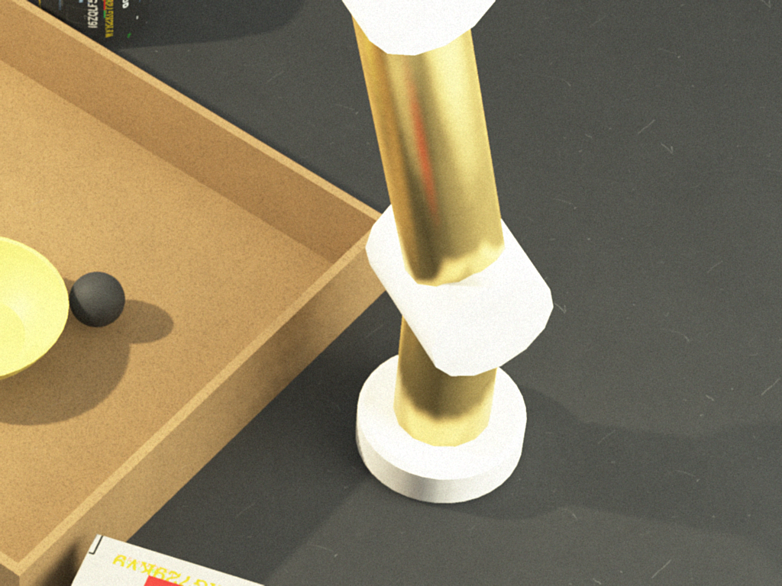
**The ball less wide than 0.31 feet? True or false?**
true

**Need depth of the ball from the camera. Use feet.**
7.4

